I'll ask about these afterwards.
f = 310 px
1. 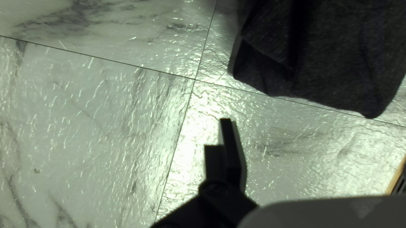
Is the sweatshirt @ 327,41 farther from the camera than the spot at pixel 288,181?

No

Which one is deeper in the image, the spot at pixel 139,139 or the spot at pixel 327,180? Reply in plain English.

The farther one is the spot at pixel 327,180.

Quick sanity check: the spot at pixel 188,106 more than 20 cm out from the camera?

Yes

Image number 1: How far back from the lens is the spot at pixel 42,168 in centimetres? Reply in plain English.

The depth is 23.7 cm.

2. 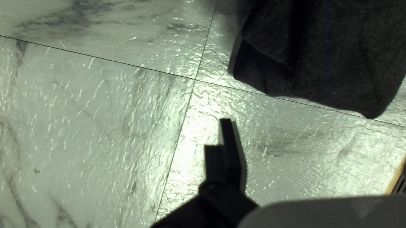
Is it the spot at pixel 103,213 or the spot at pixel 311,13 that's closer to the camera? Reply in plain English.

The spot at pixel 311,13 is closest.

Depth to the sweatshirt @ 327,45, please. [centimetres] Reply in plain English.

It's roughly 22.5 cm from the lens.

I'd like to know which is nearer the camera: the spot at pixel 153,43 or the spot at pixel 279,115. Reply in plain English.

It's the spot at pixel 153,43.

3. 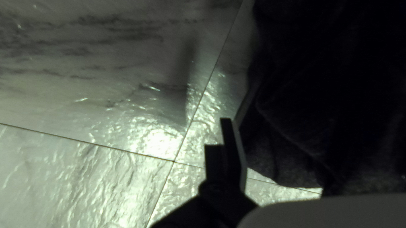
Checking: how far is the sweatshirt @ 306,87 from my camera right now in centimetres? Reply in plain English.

Looks like 13.8 cm.

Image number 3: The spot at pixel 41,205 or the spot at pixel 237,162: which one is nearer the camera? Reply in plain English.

That would be the spot at pixel 237,162.

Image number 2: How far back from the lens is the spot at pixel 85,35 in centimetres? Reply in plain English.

Roughly 21.9 cm.

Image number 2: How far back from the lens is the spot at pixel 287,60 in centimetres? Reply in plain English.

It's about 22.9 cm away.

